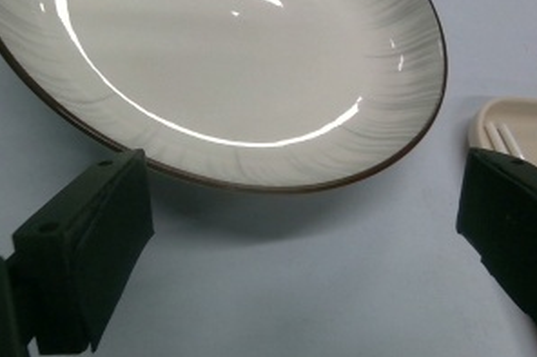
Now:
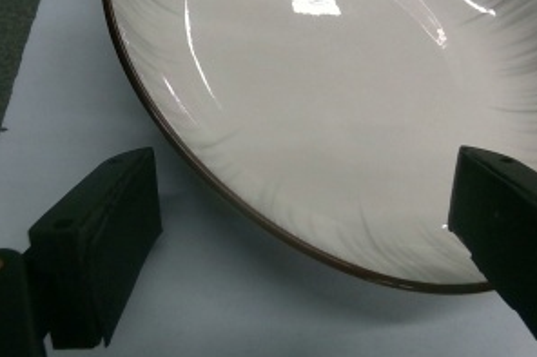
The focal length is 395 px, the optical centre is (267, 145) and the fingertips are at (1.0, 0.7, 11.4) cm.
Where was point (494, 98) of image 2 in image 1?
[367, 48]
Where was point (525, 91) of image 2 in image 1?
[390, 39]
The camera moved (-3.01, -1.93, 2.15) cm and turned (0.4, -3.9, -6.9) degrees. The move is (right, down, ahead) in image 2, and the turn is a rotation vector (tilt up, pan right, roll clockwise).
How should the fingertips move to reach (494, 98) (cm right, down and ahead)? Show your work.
Match in image 1: (367, 48)
Lens distortion: small
Corrected for the turn = (367, 48) rotated by (-0.4, 3.9, 6.9) degrees = (407, 64)
Shift in x = 407 - 494 = -87 px
Pixels from centre = 407 - 267 = 140 px
Depth = (focal length * move right - pixels from centre * move ahead) / shift = (395 * (-3.01) - 140 * 2.15) / (-87) = (-1188.95 - 301) / (-87) = -1489.95 / (-87) = 17.1 cm
Right of the camera = (x - centre x) * depth / focal length = (494 - 267) * 17.1 / 395 = 9.8 cm
Down from the camera = (y - centre y) * depth / focal length = (98 - 145) * 17.1 / 395 = -2.0 cm
Offset = (right, down, depth) - fingertips = (9.8, -2.0, 17.1) - (1.0, 0.7, 11.4) = (8.8, -2.7, 5.7) cm
If I closed now, would that point be between the fingertips? no
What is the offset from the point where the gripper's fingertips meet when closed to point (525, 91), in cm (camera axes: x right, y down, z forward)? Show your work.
Match in image 1: (390, 39)
Lens distortion: small
Corrected for the turn = (390, 39) rotated by (-0.4, 3.9, 6.9) degrees = (432, 57)
Shift in x = 432 - 525 = -93 px
Pixels from centre = 432 - 267 = 165 px
Depth = (focal length * move right - pixels from centre * move ahead) / shift = (395 * (-3.01) - 165 * 2.15) / (-93) = (-1188.95 - 354.75) / (-93) = -1543.7 / (-93) = 16.6 cm
Right of the camera ~ 11.0 cm
Down from the camera ~ -2.3 cm
Offset = (right, down, depth) - fingertips = (11.0, -2.3, 16.6) - (1.0, 0.7, 11.4) = (10.0, -3.0, 5.2) cm
If I closed now, would that point be between the fingertips? no
